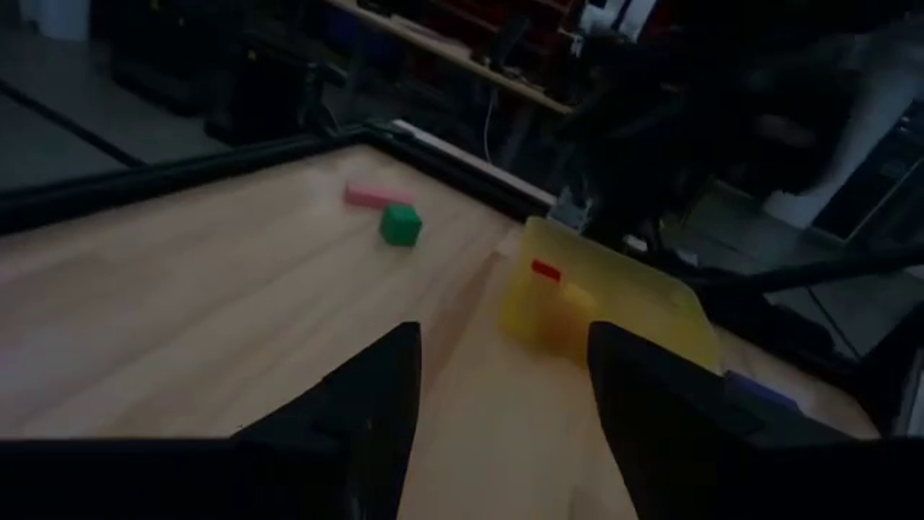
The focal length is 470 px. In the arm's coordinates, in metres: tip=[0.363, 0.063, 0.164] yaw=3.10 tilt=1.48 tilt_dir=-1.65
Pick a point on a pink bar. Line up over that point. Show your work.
Pink bar: pixel (374, 195)
Where the gripper would land: below the image
Offset right in the image ~ -0.070 m
Offset up in the image ~ 0.400 m
Image right, in the arm's axes = (cos(yaw), sin(yaw)) = (cos(3.10), sin(3.10)) = (-0.999, 0.042)
Image up, in the arm's axes = (-sin(yaw), cos(yaw)) = (-0.042, -0.999)
Move = offset right * image right + offset up * image up = -0.070 * (-0.999, 0.042) + 0.400 * (-0.042, -0.999) = (0.053, -0.403) m
New position = tip + move = (0.363, 0.063) + (0.053, -0.403) = (0.416, -0.340) m
Length of the move = sqrt(0.053**2 + (-0.403)**2) = 0.406 m
Lined up to begin with (within 0.02 m)? 0.406 >= 0.02, so no
